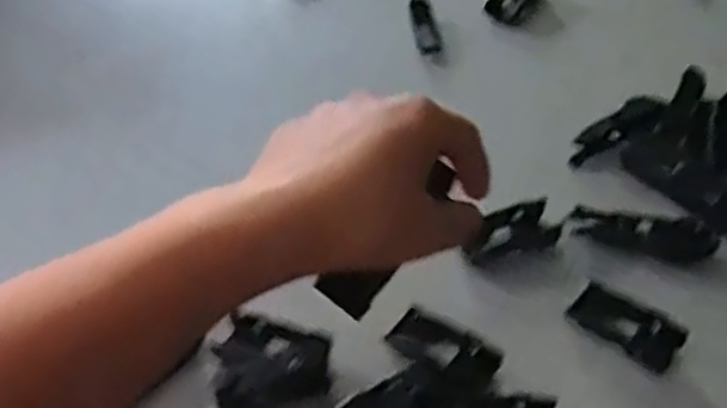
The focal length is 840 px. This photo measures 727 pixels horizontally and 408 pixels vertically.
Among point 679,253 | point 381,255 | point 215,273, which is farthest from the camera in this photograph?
point 679,253

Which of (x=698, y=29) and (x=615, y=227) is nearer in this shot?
(x=615, y=227)

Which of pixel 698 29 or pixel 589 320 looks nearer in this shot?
pixel 589 320

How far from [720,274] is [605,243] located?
59 mm

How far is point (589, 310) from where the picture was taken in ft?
1.325

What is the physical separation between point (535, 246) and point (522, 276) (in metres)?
0.024

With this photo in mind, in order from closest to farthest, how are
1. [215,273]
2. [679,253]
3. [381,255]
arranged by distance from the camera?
[215,273] < [381,255] < [679,253]

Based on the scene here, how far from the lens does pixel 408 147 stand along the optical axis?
0.308 meters

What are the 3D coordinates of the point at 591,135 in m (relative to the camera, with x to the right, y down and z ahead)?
(0.132, -0.040, 0.482)

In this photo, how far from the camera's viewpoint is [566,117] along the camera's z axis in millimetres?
522

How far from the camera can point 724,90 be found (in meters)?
0.519

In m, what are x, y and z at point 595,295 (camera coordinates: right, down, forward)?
(0.113, 0.045, 0.408)

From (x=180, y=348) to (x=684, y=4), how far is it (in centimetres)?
48.0

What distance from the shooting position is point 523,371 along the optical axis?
1.254ft

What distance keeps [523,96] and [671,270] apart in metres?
0.162

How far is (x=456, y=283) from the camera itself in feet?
1.355

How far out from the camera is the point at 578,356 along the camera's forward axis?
0.390 m

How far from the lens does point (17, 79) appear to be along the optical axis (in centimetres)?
55.2

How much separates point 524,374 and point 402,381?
57 millimetres

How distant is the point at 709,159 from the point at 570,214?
9.2 cm

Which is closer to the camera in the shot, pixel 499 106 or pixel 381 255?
pixel 381 255

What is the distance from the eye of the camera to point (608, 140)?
1.582 ft

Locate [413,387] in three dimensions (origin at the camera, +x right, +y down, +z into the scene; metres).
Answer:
(0.022, 0.081, 0.368)
